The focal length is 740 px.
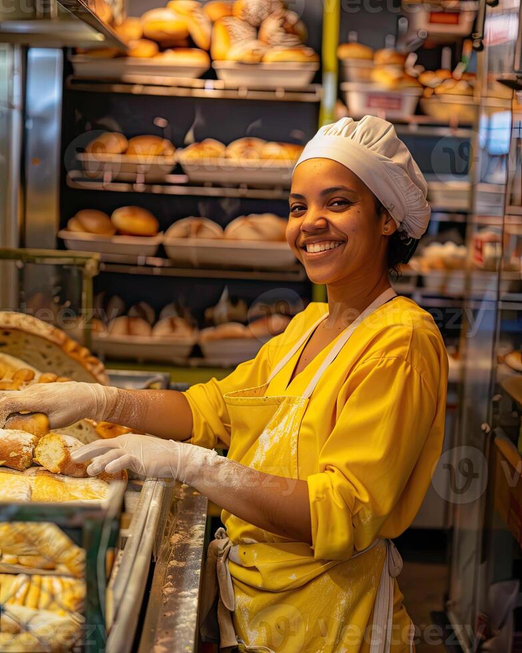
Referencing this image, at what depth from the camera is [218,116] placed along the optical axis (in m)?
3.79

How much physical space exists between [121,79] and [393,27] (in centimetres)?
141

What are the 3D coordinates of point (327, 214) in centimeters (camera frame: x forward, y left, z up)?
(142, -13, 21)

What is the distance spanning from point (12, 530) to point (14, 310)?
1804 mm

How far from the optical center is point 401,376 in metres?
1.26

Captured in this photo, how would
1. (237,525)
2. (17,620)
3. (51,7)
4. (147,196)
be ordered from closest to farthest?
(17,620) < (237,525) < (51,7) < (147,196)

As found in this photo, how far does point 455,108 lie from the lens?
3598 mm

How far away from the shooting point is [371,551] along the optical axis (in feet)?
4.47

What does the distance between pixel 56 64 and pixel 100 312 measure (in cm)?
120

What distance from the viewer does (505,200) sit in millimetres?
2447

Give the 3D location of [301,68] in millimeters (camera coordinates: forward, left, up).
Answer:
(3420, -188, 1185)

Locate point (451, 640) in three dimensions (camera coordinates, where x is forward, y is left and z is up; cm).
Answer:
(286, -73, -120)

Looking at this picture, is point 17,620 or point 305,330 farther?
point 305,330

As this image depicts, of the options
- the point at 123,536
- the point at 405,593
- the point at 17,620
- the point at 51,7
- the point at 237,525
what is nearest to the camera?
the point at 17,620

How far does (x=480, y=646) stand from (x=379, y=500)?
5.43 ft

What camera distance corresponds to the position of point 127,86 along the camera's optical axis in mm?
3531

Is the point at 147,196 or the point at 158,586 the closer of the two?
the point at 158,586

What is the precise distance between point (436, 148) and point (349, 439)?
9.61 ft

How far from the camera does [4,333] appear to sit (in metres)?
1.80

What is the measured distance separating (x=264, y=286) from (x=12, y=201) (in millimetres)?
1279

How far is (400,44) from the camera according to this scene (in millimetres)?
3812

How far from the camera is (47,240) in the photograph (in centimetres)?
352

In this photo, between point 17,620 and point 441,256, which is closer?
point 17,620
